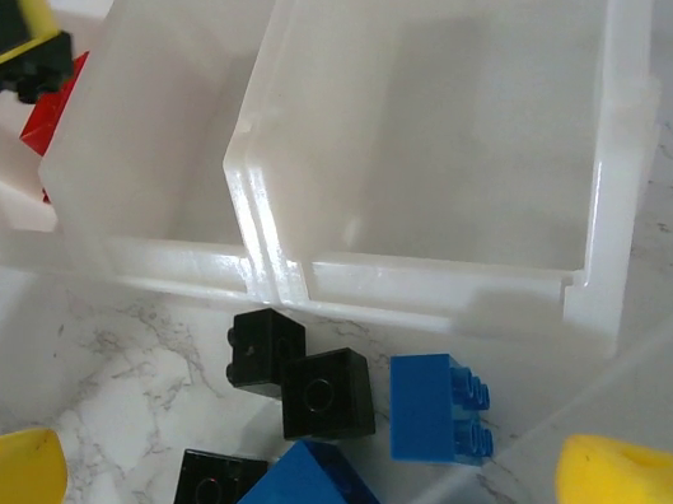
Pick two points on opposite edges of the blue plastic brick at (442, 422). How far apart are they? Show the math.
Physical size ≈ 3.1 cm
Opposite edges: (442, 354), (442, 462)
Size in the image = 462 − 354 = 108 px
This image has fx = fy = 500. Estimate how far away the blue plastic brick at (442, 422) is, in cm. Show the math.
Depth = focal length × physical size ÷ size in the image = 500 × 3.1 ÷ 108 = 14.4 cm
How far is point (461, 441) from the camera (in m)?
0.148
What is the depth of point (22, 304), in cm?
35.0
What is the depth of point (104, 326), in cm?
30.2
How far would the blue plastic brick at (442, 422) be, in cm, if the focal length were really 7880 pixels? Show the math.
Depth = focal length × physical size ÷ size in the image = 7880 × 3.1 ÷ 108 = 226.2 cm
